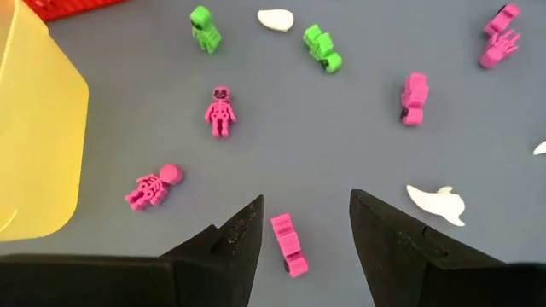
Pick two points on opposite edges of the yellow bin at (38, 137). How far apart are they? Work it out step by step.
Physical size ≈ 11.6 cm
Opposite edges: (44, 24), (44, 235)
Size in pixels = 235 - 24 = 211 px
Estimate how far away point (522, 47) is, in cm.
21.2
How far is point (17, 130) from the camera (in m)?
0.126
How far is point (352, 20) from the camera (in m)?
0.216
